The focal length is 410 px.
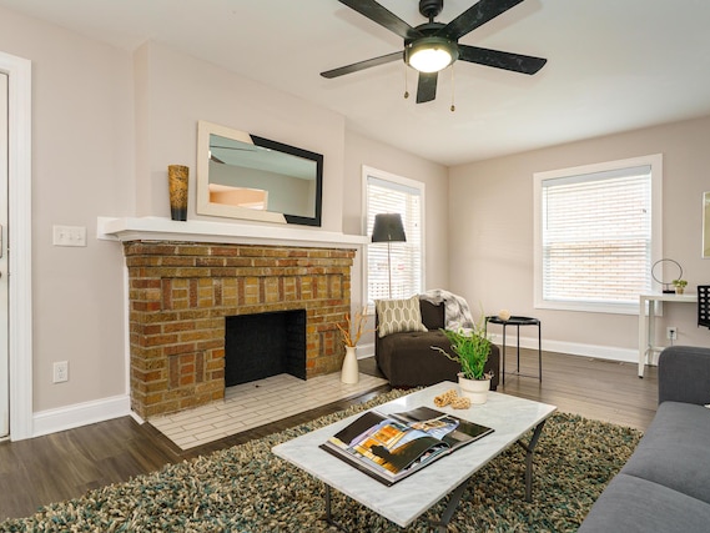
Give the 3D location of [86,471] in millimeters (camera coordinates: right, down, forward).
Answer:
(-1353, 1031, 2014)

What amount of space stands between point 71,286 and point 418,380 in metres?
2.61

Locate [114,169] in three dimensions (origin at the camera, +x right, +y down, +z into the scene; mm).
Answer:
(-1657, -669, 2751)

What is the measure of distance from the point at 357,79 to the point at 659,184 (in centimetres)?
342

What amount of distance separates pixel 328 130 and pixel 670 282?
151 inches

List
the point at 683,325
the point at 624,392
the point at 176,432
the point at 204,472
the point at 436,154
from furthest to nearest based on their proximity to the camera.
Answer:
the point at 436,154, the point at 683,325, the point at 624,392, the point at 176,432, the point at 204,472

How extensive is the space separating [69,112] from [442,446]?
2.91 metres

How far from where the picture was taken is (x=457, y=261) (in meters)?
5.84

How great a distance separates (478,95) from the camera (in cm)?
351

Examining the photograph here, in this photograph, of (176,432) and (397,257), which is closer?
(176,432)

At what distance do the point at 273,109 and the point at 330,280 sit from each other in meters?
1.59

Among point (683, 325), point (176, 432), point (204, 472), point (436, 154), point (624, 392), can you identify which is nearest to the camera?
point (204, 472)

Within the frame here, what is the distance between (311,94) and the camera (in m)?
3.51

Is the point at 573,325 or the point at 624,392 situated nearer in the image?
the point at 624,392

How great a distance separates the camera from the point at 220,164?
3.02m

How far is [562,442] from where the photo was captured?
231 centimetres

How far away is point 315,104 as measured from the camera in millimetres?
3694

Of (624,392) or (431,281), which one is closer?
(624,392)

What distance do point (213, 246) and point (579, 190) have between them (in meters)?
4.21

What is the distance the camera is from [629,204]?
14.9 ft

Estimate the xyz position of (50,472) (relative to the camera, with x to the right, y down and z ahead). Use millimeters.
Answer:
(-1528, 1032, 2000)

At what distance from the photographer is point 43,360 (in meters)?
2.46

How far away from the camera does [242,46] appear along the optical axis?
277 cm
